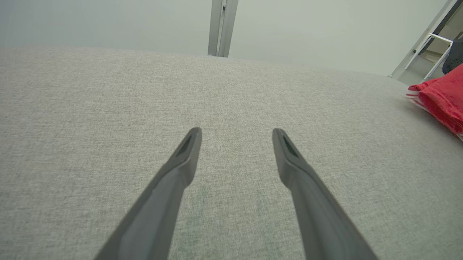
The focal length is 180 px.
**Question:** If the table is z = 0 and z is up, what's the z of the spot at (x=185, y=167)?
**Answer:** Around 0.067 metres

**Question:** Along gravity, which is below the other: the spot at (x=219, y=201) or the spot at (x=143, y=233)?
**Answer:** The spot at (x=219, y=201)

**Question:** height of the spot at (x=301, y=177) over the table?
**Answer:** Around 0.081 metres

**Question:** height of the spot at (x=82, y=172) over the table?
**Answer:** Around 0.000 metres

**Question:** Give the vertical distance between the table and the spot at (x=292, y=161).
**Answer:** Around 0.080 metres

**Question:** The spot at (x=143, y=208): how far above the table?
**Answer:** Around 0.072 metres

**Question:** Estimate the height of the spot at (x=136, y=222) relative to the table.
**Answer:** Around 0.072 metres

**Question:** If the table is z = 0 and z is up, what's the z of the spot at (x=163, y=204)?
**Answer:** Around 0.069 metres

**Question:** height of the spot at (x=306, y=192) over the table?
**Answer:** Around 0.082 metres

